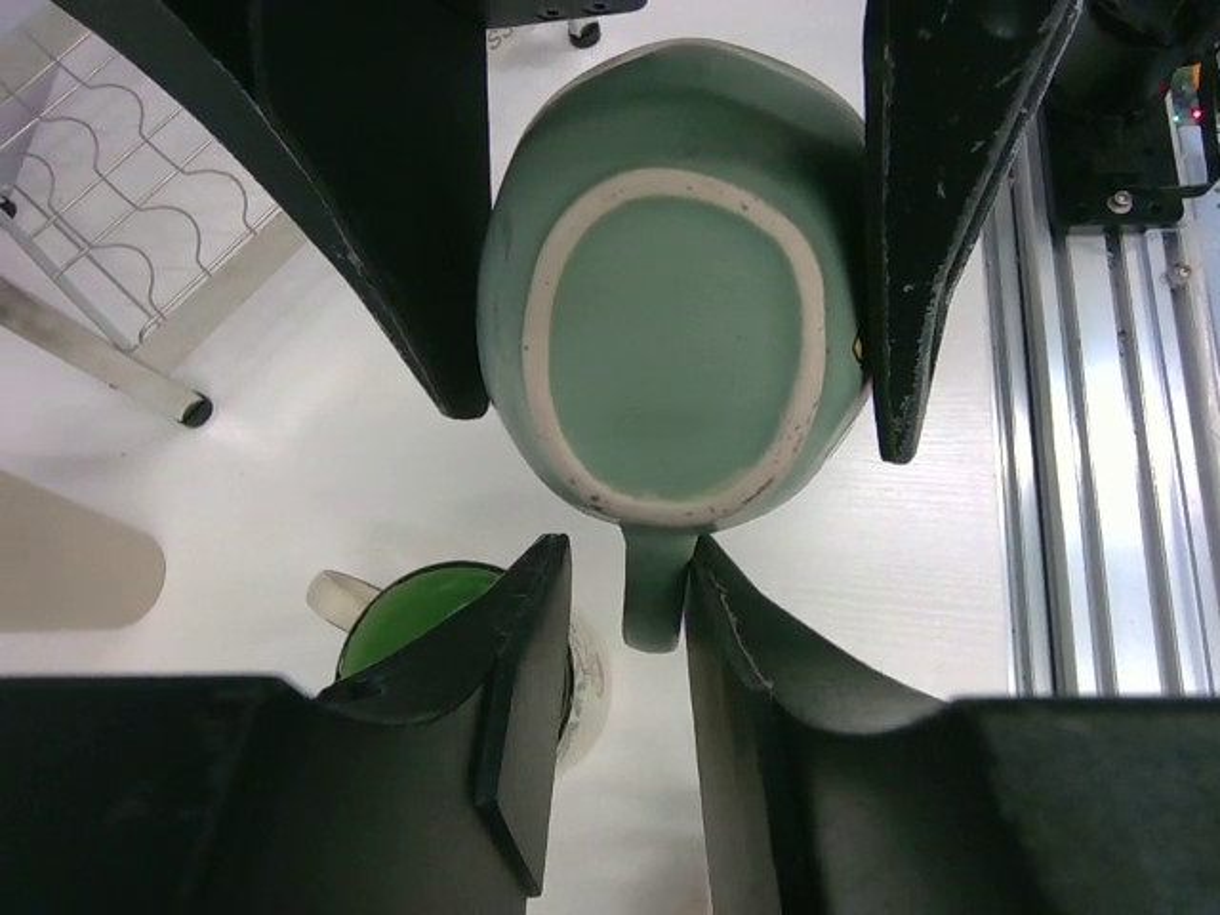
Operator: In image coordinates, is the glossy green-lined mug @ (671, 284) located right or left of the dish rack @ (142, 233)?
Robot: right
Operator: If the gripper picked up the glossy green-lined mug, would it bring it closer to the camera or farther from the camera to place it at the dish rack @ (142, 233)?
Robot: farther
Operator: The gripper's maximum opening is 3.9cm. Is the glossy green-lined mug too wide to go between the fingers? True or false?
Robot: true
